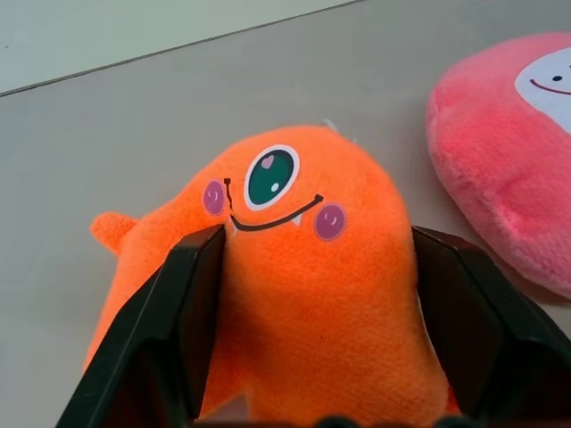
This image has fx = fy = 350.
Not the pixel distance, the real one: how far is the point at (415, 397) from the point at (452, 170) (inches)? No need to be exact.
3 inches
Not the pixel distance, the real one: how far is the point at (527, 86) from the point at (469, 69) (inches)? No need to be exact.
1 inch
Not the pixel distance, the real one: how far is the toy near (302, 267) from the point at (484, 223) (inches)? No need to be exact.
2 inches
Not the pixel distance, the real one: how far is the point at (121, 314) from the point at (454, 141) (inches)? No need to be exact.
4 inches
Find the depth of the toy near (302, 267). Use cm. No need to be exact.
8 centimeters
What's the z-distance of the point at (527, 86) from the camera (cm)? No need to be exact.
10 centimeters
